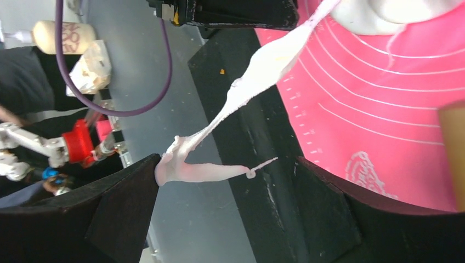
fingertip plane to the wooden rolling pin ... 0.9 cm
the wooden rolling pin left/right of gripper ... right
